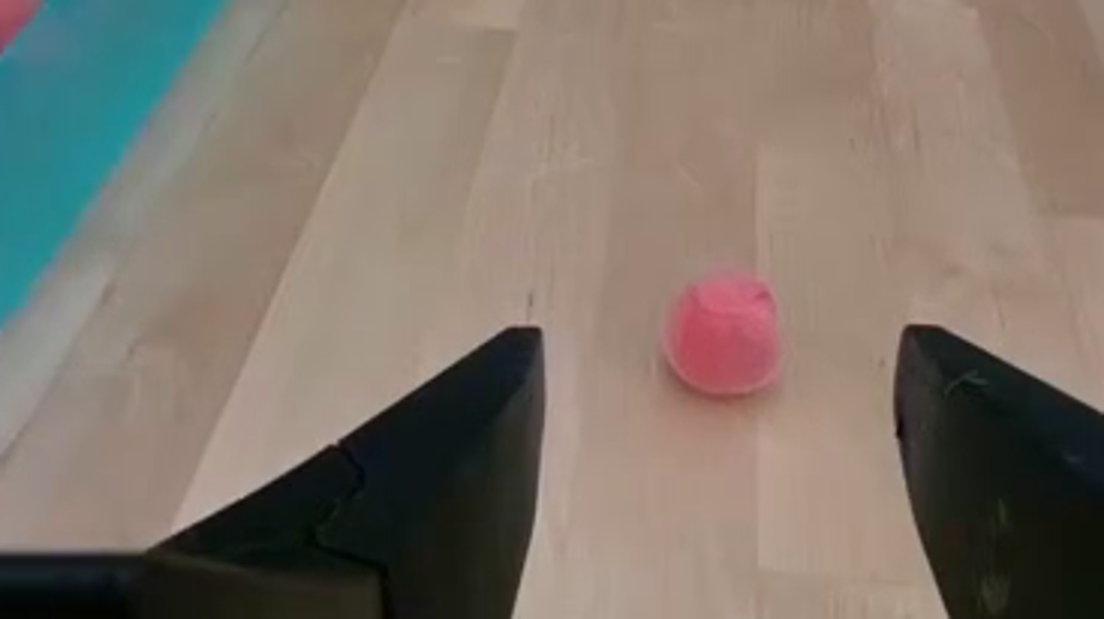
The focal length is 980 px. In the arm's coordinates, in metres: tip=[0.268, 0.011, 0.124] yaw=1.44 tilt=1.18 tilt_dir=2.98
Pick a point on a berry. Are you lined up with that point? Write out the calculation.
Berry: at (720, 335)
Where the gripper would land if it went straight down: below the image
Error right in the image ≈ 0.018 m
Error up in the image ≈ 0.099 m
Image right, in the arm's axes = (cos(yaw), sin(yaw)) = (cos(1.44), sin(1.44)) = (0.130, 0.991)
Image up, in the arm's axes = (-sin(yaw), cos(yaw)) = (-0.991, 0.130)
Move = error right × image right + error up × image up = 0.018 × (0.130, 0.991) + 0.099 × (-0.991, 0.130) = (-0.096, 0.031) m
New position = tip + move = (0.268, 0.011) + (-0.096, 0.031) = (0.172, 0.042) m
Length of the move = √((-0.096)² + 0.031²) = 0.101 m
Lined up (within 0.02 m)? 0.101 ≥ 0.02, so no
